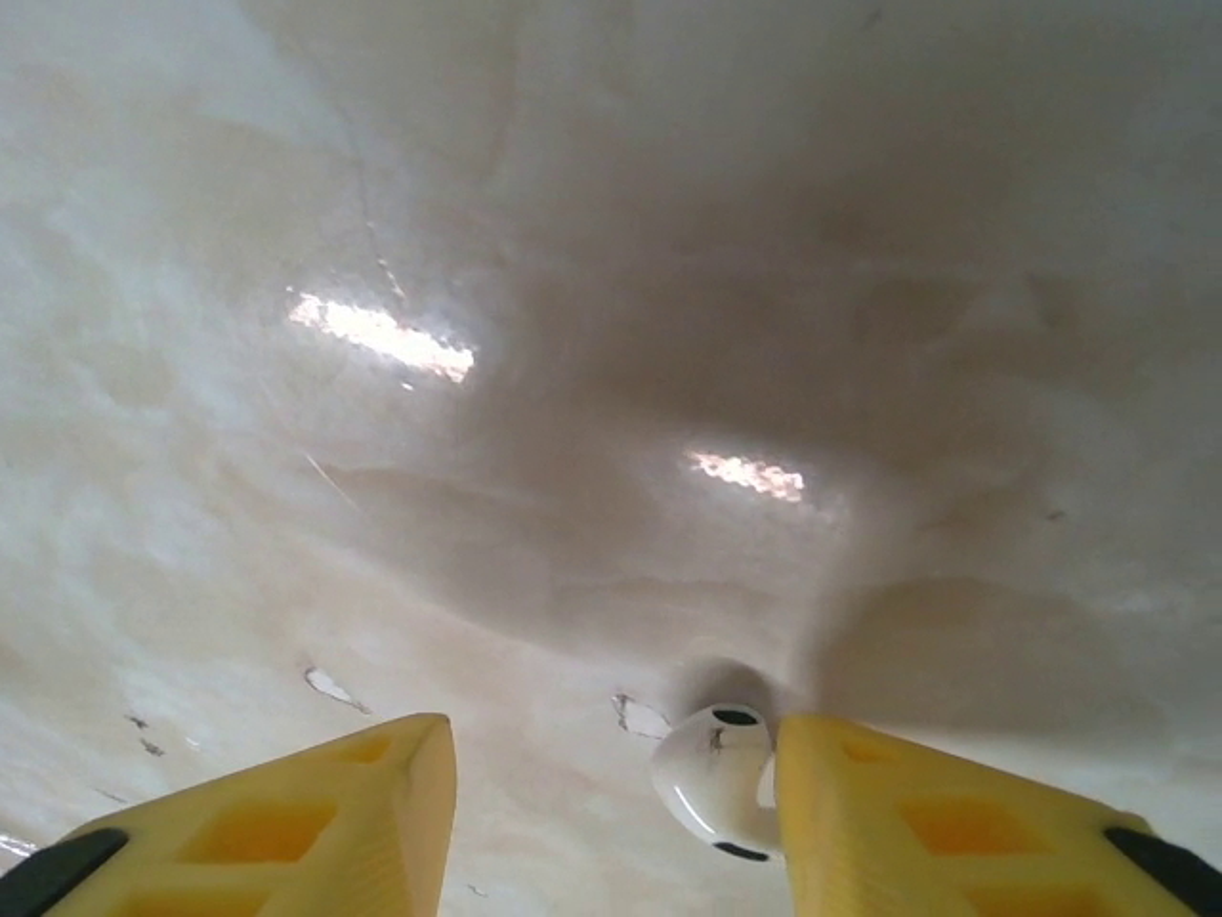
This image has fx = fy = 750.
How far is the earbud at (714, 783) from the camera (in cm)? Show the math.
Physical span ≈ 1.7 cm
Opposite edges: (709, 708), (719, 849)
Span in the image = √((719 − 709)² + (849 − 708)²) = 141 px
Distance = focal length × physical span ÷ span in the image = 750 × 1.7 ÷ 141 = 9.0 cm
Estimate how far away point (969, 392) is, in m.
0.069
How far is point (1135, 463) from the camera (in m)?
0.069
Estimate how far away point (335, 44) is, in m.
0.065
